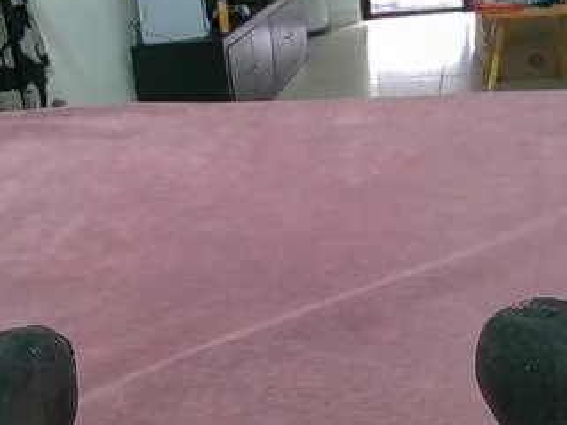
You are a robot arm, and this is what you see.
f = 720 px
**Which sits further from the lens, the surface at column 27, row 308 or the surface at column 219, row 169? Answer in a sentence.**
I'd go with the surface at column 219, row 169.

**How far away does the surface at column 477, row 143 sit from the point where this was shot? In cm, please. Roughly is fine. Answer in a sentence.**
I'd say 49 cm.

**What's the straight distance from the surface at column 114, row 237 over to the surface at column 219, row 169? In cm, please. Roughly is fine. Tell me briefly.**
Around 10 cm, point to point.

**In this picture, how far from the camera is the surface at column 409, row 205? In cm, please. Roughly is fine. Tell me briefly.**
Looks like 42 cm.

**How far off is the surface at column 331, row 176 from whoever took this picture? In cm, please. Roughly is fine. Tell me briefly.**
Roughly 46 cm.

